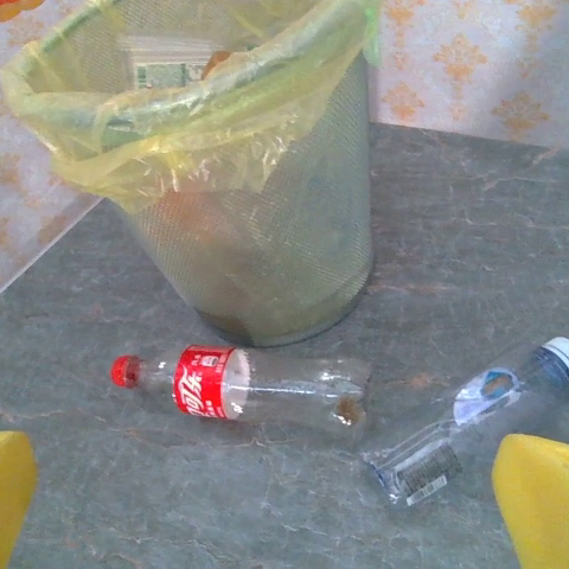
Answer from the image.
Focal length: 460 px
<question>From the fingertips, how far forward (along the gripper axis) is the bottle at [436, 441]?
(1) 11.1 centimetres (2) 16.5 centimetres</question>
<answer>(2)</answer>
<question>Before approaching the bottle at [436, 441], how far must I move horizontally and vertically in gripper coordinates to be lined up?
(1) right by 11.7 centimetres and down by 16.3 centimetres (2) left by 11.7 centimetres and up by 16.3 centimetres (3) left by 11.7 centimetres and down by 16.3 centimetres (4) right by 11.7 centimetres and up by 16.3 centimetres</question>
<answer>(1)</answer>
